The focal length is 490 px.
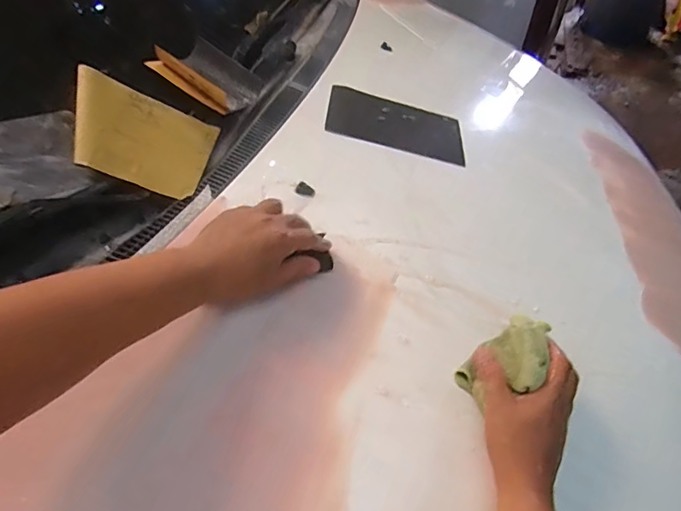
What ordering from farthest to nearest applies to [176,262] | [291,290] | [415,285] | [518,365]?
[415,285] → [291,290] → [518,365] → [176,262]

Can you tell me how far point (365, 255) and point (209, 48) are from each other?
42.2 cm

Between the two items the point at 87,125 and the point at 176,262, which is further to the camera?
the point at 87,125

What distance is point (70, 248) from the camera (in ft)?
1.74

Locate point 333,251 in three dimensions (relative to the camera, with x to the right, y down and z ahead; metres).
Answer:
(-0.008, -0.004, 0.570)

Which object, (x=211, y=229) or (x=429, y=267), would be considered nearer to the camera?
(x=211, y=229)

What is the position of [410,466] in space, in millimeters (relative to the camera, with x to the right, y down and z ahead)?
(65, 194, 445)

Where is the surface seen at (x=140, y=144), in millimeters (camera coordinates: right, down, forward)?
(-243, -135, 604)

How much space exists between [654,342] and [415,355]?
0.35 metres

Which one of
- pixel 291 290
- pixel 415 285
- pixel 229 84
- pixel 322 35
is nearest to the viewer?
pixel 291 290

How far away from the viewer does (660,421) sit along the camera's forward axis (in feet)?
1.81

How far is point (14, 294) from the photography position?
313 mm

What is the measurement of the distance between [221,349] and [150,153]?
10.97 inches

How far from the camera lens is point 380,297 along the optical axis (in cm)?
55.0

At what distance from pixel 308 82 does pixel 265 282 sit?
1.539ft

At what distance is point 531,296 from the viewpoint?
60.9 centimetres

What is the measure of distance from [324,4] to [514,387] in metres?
0.99

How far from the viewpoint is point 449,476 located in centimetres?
44.5

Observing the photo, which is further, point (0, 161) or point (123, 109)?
point (123, 109)

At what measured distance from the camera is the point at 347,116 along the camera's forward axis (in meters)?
0.78

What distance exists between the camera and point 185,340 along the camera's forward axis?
0.46 metres

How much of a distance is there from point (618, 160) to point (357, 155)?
0.60m

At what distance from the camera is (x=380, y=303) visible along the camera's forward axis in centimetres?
54.7
